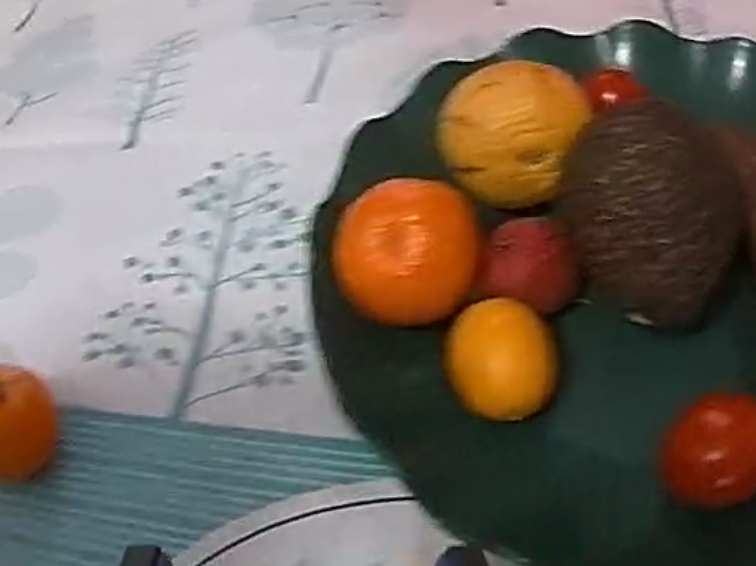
Viewed upside down, would the fruit located at x=408, y=238 look higher in the photo than the red tomato located at x=722, y=455? no
For the slowest grab of the green plate located at x=561, y=492, should the gripper parked at the left or right edge of the picture be used? left
If you index the photo as a matrix with rows counted from the top, does the fruit located at x=408, y=238 sit in an earlier row than the red tomato located at x=722, y=455? yes
Which image half, left or right, should the arm drop a lid in so it shares a side with the red tomato located at x=722, y=455? right
